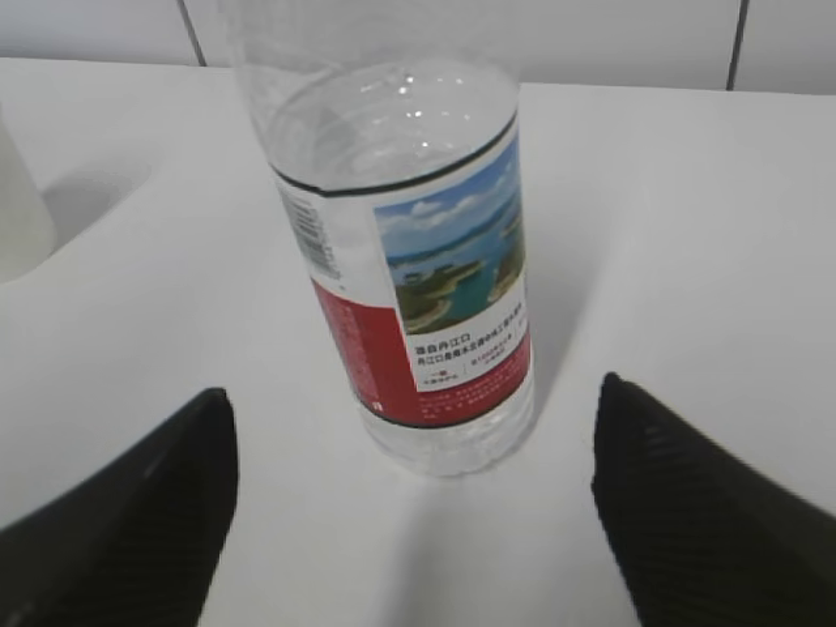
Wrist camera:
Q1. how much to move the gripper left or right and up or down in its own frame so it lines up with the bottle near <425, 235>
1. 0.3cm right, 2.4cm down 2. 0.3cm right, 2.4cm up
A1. 2

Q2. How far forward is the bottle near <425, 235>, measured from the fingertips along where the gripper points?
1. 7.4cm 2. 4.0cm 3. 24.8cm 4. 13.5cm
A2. 2

